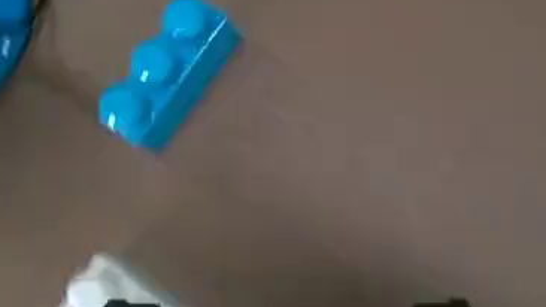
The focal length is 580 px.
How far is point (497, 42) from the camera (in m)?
0.368
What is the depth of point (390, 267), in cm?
35.3
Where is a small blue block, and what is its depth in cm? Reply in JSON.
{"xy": [175, 64], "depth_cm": 34.1}
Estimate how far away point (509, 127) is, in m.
0.359
